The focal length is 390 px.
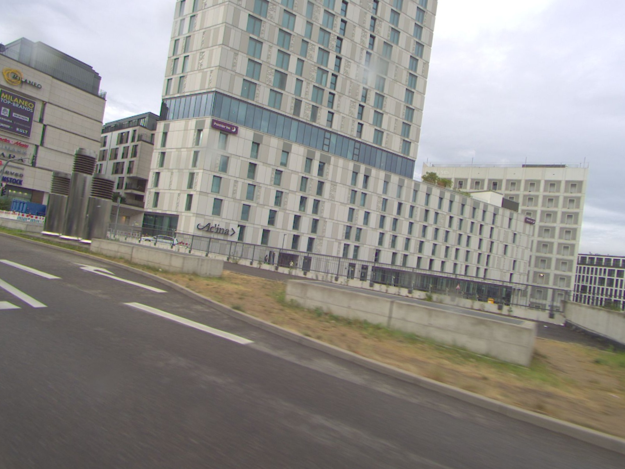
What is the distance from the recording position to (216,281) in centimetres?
1228

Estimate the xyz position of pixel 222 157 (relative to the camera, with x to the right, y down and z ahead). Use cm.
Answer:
(-1230, -1011, 5360)

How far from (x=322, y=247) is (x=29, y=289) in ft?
177

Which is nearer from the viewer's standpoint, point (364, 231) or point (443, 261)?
point (364, 231)

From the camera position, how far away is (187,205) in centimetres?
5341

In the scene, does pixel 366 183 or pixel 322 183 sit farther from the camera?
pixel 366 183

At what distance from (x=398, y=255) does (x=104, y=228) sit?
5717 centimetres

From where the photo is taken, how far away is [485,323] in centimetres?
734

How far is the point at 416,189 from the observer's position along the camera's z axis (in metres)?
70.2

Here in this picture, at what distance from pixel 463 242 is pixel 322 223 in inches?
1303

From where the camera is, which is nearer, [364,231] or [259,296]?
[259,296]

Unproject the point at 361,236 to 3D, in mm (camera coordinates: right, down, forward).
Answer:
(8350, 321, 64575)

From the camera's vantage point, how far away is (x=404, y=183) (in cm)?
6879

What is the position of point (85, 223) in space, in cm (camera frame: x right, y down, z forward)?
(-957, -45, 1670)

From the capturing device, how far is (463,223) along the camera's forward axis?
76.5 meters

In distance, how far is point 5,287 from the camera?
7253 millimetres

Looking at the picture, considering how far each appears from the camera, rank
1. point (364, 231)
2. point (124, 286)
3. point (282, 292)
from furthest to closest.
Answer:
1. point (364, 231)
2. point (282, 292)
3. point (124, 286)

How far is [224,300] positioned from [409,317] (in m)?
4.22

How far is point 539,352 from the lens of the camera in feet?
26.3

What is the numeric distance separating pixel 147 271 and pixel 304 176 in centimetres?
4786

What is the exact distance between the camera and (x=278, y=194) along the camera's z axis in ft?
188

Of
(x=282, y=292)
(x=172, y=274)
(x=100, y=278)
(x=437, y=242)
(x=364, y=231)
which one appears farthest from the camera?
(x=437, y=242)

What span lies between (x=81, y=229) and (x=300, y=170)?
42.8m
